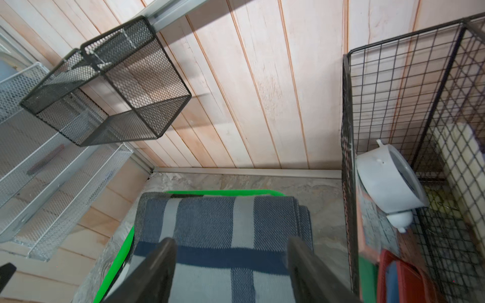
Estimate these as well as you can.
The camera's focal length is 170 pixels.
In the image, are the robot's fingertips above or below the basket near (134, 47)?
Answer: below
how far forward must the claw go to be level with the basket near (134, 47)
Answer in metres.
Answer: 0.227
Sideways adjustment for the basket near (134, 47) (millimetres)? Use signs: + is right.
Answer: -154
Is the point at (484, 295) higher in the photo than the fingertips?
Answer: no
